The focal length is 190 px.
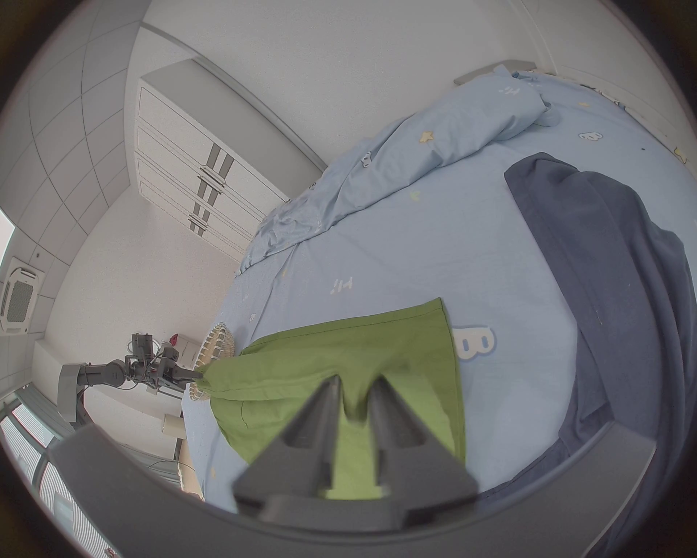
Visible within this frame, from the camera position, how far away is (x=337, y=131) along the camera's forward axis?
3.847ft

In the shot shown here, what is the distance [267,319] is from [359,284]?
1.031ft

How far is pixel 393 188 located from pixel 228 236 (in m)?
2.013

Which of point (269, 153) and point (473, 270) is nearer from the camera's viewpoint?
point (473, 270)

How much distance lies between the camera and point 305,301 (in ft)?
1.323

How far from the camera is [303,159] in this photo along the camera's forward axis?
4.458 feet

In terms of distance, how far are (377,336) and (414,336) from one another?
0.048 metres

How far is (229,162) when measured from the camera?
1.006 meters

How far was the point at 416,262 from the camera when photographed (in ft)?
0.845

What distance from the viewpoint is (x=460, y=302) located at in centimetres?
18.6

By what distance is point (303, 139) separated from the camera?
1271mm

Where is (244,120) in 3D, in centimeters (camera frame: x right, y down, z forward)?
(-73.8, -113.6, 98.6)

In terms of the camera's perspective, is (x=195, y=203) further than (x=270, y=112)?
Yes

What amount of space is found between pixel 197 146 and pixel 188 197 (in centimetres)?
69.1

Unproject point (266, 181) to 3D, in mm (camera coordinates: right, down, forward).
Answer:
(-542, -655, 1112)

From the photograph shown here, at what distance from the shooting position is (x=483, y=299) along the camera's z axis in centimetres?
17.0

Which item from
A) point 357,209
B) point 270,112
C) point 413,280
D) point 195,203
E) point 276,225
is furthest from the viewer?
point 195,203

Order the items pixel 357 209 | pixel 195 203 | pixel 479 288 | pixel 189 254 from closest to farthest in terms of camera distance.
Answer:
pixel 479 288, pixel 357 209, pixel 195 203, pixel 189 254

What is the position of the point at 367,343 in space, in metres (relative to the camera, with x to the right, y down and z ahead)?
(0.024, 0.077, 0.224)

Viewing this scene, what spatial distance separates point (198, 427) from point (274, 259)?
0.722 meters

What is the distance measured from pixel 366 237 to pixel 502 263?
0.252 meters

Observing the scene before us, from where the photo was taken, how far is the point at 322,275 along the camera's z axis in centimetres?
41.1

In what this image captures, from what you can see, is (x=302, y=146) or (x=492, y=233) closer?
(x=492, y=233)
